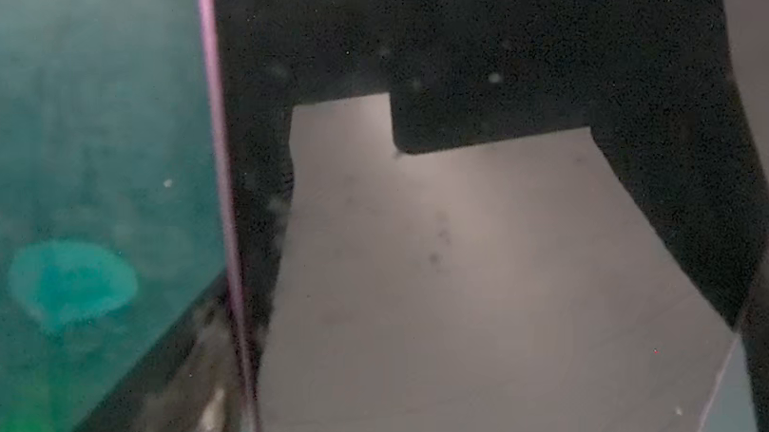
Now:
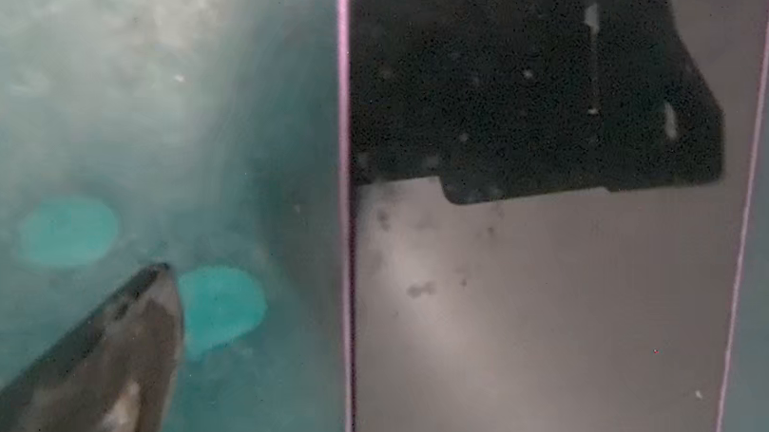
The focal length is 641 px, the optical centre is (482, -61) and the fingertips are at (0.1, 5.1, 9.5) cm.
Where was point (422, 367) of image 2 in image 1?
[341, 354]
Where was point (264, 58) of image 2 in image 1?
out of view
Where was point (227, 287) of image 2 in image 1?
[83, 262]
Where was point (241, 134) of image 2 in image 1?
[78, 93]
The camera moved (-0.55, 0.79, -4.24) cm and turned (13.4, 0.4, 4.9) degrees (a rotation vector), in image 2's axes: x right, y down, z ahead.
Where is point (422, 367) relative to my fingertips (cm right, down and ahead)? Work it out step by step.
In image 1: (341, 354)
Lens distortion: small
With the camera's turn undone = (341, 354) rotated by (-13.4, -0.4, -4.9) degrees = (356, 626)
Disparity in y = 626 - 367 = 259 px
Pixels from centre = 626 - (-61) = 687 px
Depth = (focal length * move down - pixels from centre * move ahead) / disparity = (641 * 0.79 - 687 * (-4.24)) / 259 = (506.39 - (-2912.88)) / 259 = 3419.27 / 259 = 13.2 cm
Right of the camera ≈ -1.3 cm
Down from the camera ≈ 8.3 cm
Offset = (right, down, depth) - fingertips = (-1.3, 8.3, 13.2) - (0.1, 5.1, 9.5) = (-1.4, 3.2, 3.7) cm
Between the fingers? no
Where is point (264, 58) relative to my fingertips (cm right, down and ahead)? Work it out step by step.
In image 1: out of view, so can't triangulate
Estimated depth ≈ 11.2 cm
Right of the camera ≈ -3.8 cm
Down from the camera ≈ 1.9 cm
Offset = (right, down, depth) - fingertips = (-3.8, 1.9, 11.2) - (0.1, 5.1, 9.5) = (-3.9, -3.2, 1.7) cm
Between the fingers? no
